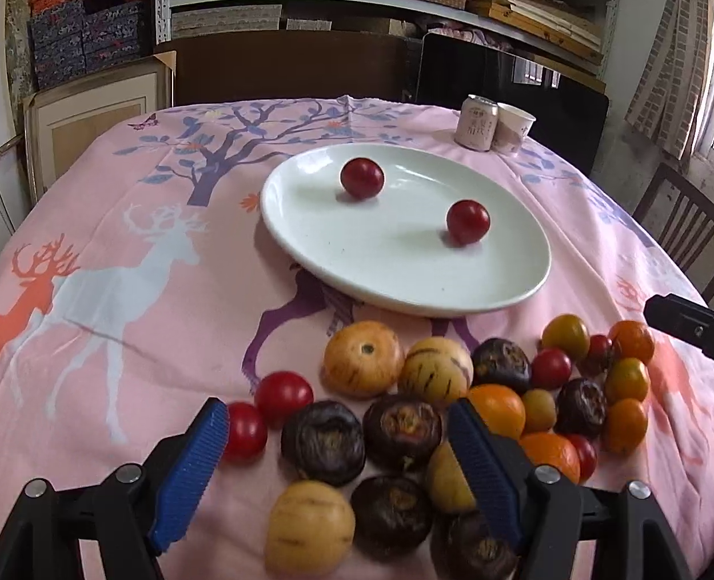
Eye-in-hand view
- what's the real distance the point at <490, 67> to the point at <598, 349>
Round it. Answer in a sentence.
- I'd say 127 centimeters.
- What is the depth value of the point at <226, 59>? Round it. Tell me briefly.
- Roughly 96 centimeters from the viewpoint.
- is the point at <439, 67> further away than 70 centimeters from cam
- yep
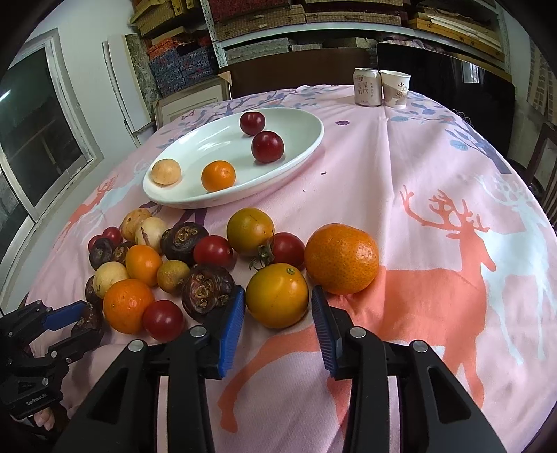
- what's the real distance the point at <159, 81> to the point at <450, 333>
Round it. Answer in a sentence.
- I'd say 193 centimeters.
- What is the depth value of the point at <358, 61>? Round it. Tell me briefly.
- Roughly 81 centimeters from the viewpoint.
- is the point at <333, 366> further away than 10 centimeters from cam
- nope
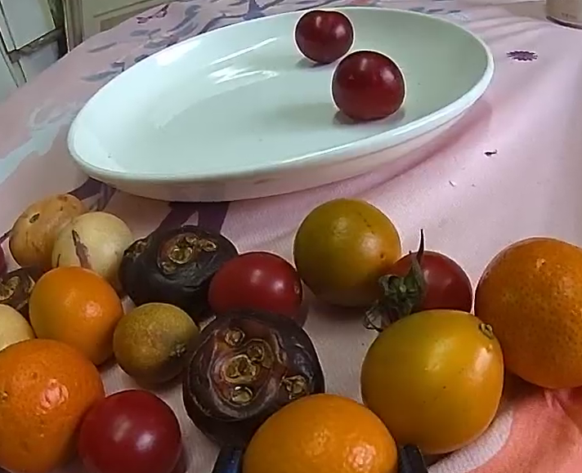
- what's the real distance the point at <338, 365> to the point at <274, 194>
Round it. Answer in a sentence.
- I'd say 9 centimeters.
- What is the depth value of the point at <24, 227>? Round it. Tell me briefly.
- Roughly 22 centimeters from the viewpoint.
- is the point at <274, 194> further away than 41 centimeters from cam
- nope
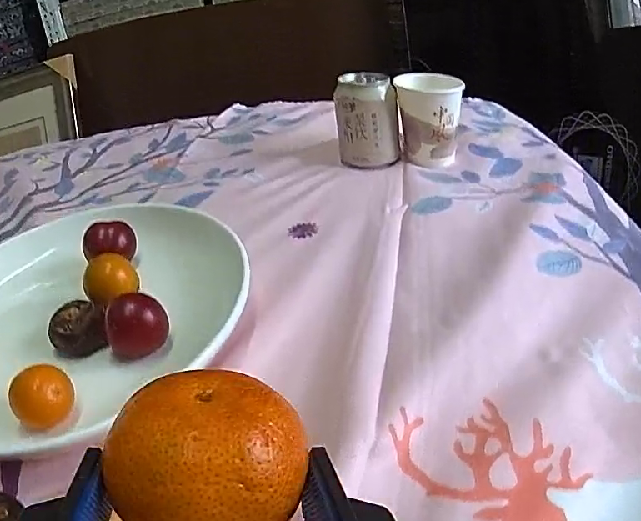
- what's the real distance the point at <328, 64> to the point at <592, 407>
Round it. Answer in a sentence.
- I'd say 113 centimeters.
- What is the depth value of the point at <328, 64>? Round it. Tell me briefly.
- Roughly 122 centimeters from the viewpoint.
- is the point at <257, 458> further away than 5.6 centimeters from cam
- yep
